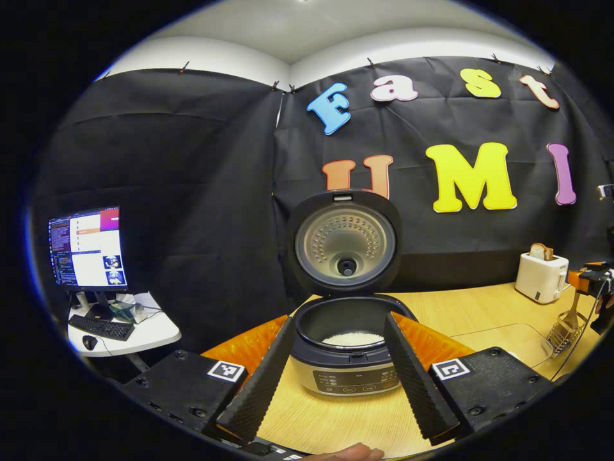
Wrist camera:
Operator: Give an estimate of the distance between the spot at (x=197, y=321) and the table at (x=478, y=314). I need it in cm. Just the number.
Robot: 104.8
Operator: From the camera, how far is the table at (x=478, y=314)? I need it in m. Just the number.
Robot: 0.373
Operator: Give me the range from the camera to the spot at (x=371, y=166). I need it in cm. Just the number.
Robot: 74.7
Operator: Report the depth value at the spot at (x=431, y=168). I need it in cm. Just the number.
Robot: 60.0
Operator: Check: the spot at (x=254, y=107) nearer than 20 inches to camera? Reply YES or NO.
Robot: NO
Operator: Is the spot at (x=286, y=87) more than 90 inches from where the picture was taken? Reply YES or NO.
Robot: NO
